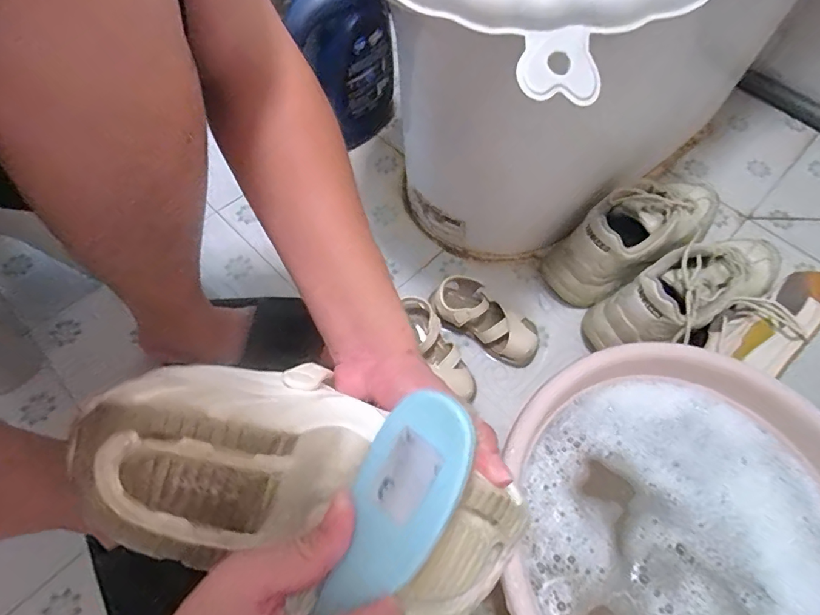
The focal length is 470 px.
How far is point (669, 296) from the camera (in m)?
0.569
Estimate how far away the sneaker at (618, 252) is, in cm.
66.0
